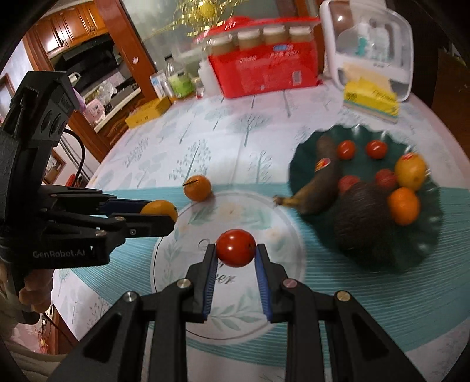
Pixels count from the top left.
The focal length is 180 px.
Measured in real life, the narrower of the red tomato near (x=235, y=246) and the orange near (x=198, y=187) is the red tomato.
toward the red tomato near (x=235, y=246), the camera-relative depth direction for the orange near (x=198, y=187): closer
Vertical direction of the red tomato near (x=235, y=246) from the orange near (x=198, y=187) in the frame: down
